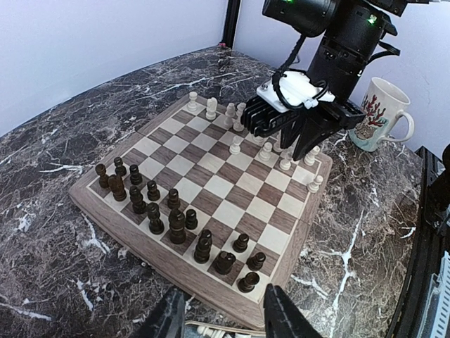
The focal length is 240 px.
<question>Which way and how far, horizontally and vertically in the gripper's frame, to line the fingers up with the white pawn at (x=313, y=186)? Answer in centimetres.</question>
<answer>12.6 cm right, 6.2 cm down.</answer>
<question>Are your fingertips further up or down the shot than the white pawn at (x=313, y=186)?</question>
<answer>Down.</answer>
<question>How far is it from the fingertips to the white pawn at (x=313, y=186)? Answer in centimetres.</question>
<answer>25.8 cm.</answer>
